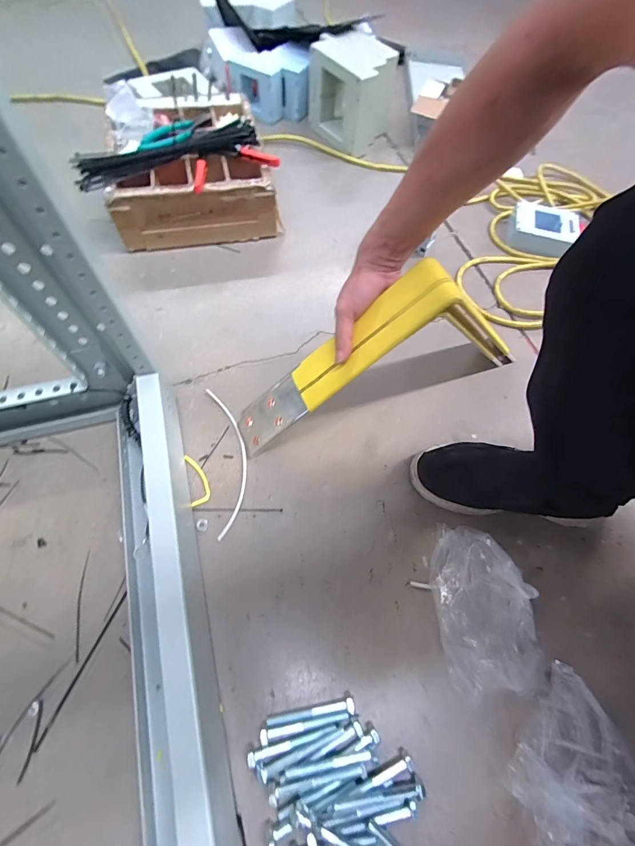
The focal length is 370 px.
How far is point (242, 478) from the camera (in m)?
0.514
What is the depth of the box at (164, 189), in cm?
72.8
